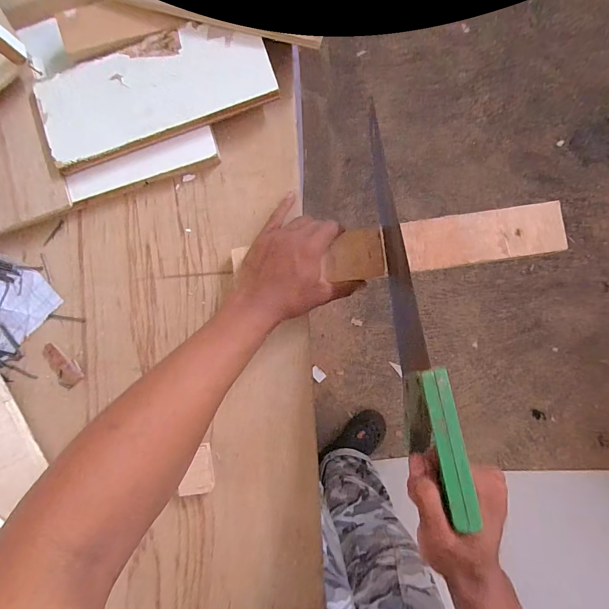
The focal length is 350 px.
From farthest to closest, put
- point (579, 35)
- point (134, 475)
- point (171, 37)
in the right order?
point (579, 35), point (171, 37), point (134, 475)

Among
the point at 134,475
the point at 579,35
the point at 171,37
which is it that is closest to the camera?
the point at 134,475

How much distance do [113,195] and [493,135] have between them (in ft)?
3.928

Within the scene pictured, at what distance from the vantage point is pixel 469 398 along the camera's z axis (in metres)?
1.146

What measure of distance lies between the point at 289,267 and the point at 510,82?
123.4 cm

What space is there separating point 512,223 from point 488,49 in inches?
43.05

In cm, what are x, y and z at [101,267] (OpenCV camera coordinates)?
(-25.8, -4.7, 44.3)

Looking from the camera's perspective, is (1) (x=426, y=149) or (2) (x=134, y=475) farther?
(1) (x=426, y=149)

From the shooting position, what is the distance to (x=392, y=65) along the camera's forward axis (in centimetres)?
115.4

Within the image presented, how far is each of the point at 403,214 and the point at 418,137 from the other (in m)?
0.260

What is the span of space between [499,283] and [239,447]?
40.97 inches

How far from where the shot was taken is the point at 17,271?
446mm

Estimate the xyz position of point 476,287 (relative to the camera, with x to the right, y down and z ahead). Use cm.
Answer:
(56.1, -5.5, 113.5)

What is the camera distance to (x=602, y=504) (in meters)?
1.078

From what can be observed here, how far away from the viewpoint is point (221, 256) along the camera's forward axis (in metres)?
0.437

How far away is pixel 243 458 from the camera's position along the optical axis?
419 mm

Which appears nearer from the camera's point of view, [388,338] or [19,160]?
[19,160]

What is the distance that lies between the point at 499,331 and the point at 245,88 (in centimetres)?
107.9

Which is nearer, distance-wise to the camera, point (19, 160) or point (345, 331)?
point (19, 160)

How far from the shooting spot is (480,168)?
115.1 cm

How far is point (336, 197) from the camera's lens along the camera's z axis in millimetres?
1179

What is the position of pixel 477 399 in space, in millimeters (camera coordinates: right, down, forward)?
(566, 311, 1140)

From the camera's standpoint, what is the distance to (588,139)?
44.51 inches
